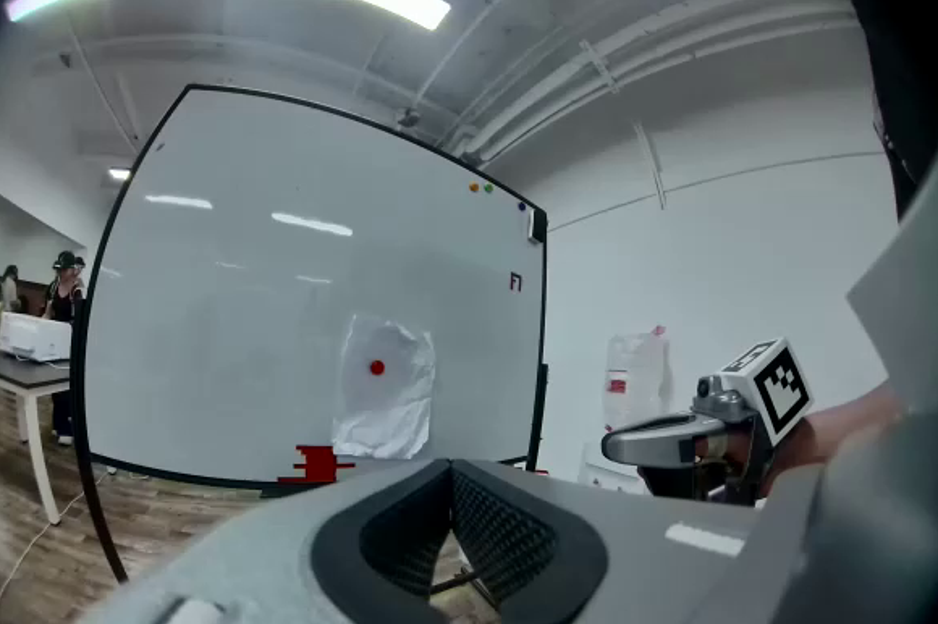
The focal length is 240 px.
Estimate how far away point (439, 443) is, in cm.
59.6
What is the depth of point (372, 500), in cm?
6.5
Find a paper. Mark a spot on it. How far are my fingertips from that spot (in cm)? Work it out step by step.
Where the fingertips would meet: at (466, 455), depth ≈ 11.0 cm
Paper: at (385, 385), depth ≈ 52.8 cm
Ahead = object depth - fingertip depth = 52.8 - 11.0 = 41.8 cm
Right of the fingertips ≈ -15.1 cm
Down from the fingertips ≈ 4.0 cm
Straight-line distance = √(ahead² + right² + down²) = √(41.8² + (-15.1)² + 4.0²) = 44.6 cm
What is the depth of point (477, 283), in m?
0.671
